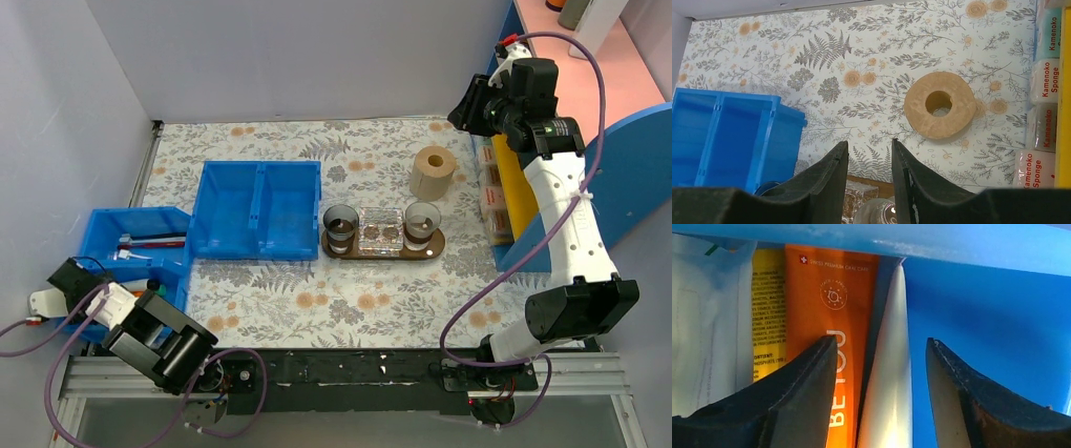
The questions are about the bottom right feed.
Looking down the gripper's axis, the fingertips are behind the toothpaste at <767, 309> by 13 mm.
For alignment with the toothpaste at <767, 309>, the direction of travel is left.
